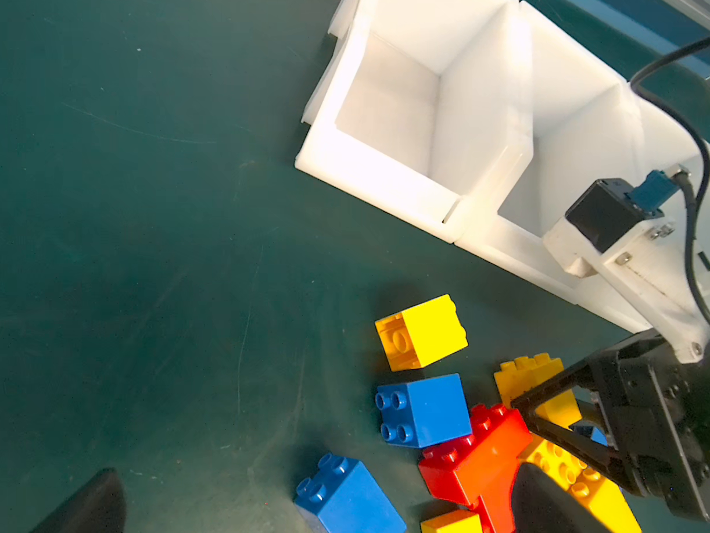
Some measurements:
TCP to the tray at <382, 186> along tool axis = 174 mm
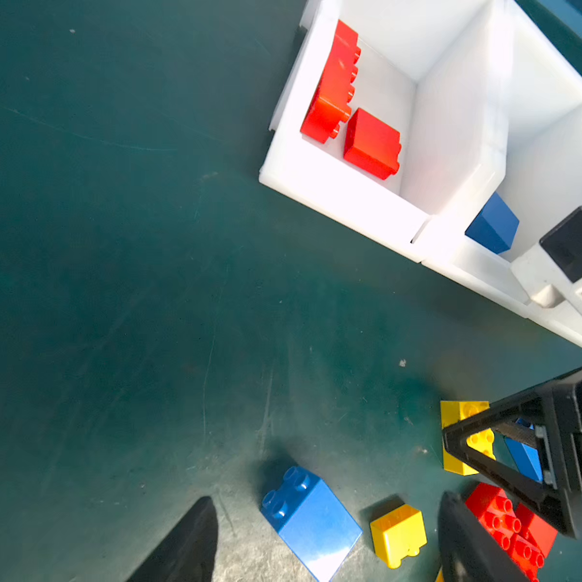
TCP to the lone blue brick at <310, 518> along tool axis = 36 mm
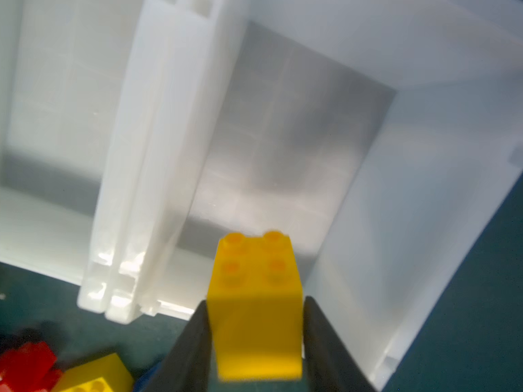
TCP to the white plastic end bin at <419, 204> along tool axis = 25 mm
